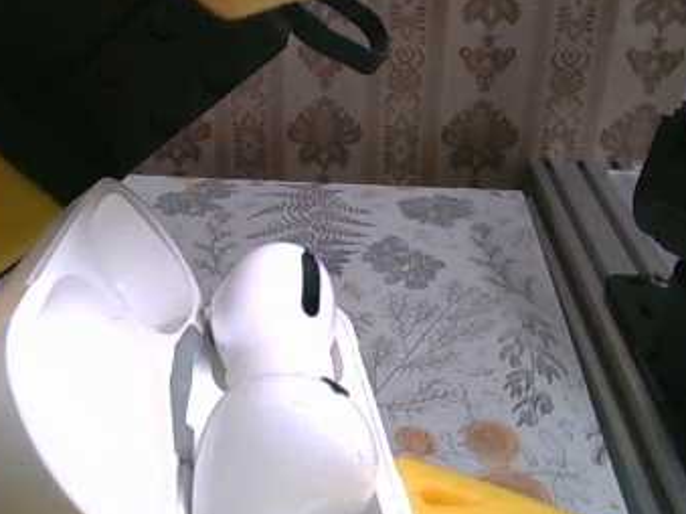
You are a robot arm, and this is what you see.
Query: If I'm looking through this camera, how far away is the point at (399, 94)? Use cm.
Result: 70.5cm, roughly.
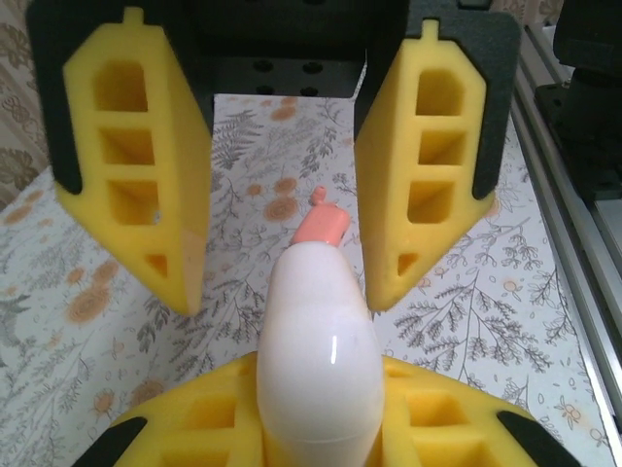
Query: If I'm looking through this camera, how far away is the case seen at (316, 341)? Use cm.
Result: 5.9cm, roughly.
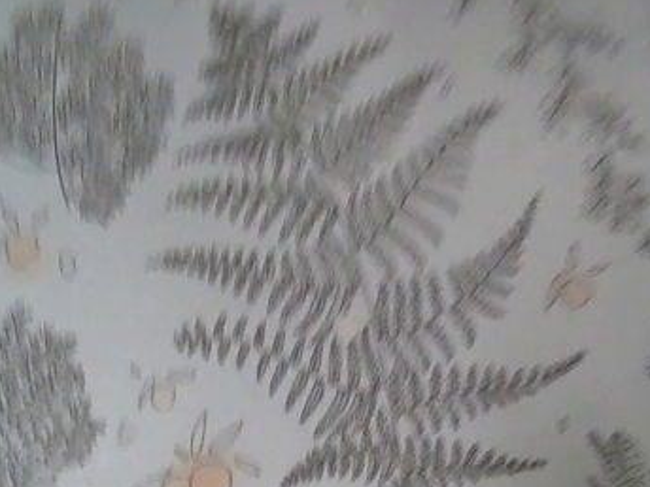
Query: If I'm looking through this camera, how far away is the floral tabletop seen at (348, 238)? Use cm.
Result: 19.2cm, roughly.
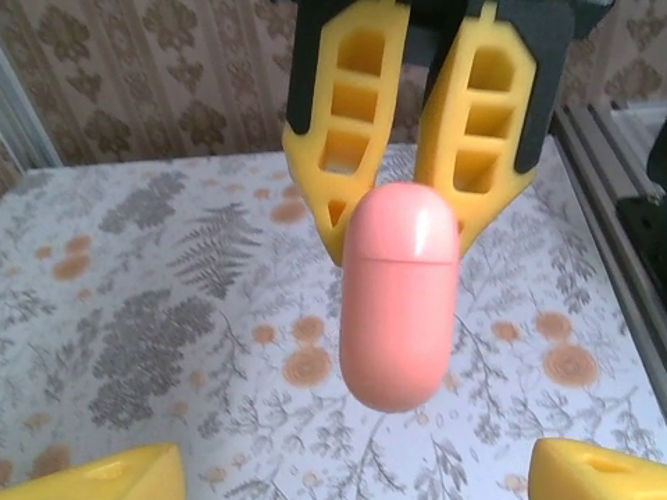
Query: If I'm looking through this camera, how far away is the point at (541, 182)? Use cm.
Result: 58.2cm, roughly.
